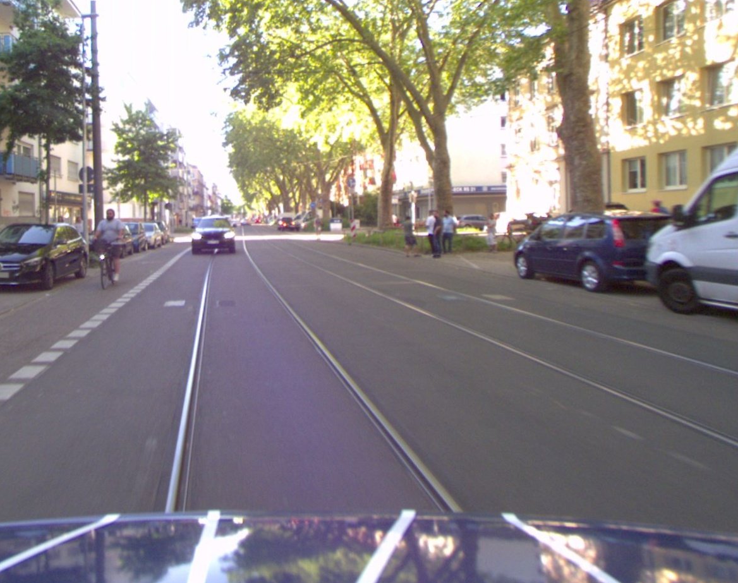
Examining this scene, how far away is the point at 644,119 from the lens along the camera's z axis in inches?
1299

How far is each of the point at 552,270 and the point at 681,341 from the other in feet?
15.9

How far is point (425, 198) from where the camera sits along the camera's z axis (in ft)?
204

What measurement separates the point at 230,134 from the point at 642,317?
5250cm

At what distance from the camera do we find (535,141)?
43.3 meters

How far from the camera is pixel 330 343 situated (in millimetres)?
8076

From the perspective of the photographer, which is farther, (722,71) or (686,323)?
(722,71)

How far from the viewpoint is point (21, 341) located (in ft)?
24.3

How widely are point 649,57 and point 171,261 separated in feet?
83.0

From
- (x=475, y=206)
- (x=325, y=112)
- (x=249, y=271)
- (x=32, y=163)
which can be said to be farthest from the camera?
(x=475, y=206)

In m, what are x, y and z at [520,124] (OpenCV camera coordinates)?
(10.08, -12.26, 44.81)

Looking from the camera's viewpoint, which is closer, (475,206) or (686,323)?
(686,323)

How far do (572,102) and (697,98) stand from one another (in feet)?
48.9

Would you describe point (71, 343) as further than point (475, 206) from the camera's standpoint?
No

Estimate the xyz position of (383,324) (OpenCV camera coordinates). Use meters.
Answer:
(0.08, 0.49, 9.59)

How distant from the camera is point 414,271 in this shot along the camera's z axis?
1892cm

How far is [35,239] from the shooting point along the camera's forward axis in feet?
46.4

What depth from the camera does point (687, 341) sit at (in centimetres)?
933

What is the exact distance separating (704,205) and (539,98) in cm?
3533

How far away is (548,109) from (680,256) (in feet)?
110

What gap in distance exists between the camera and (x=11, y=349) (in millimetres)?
6870

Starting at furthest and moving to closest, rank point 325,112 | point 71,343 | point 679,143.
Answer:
point 325,112
point 679,143
point 71,343

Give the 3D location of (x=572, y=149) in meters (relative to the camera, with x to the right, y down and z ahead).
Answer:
(5.17, -3.99, 17.40)
